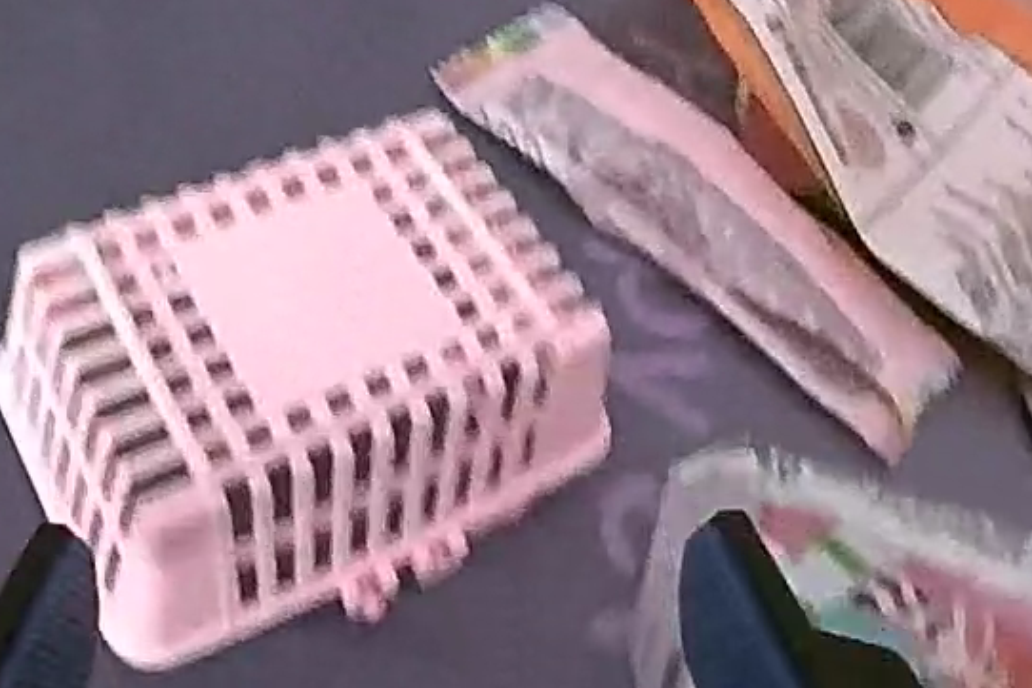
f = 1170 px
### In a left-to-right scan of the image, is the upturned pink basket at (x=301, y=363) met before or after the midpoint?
before

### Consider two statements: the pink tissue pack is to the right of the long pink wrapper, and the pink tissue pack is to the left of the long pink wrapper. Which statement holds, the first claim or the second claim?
the first claim

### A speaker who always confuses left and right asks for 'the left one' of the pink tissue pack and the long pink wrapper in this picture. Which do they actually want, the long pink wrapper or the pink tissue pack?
the pink tissue pack

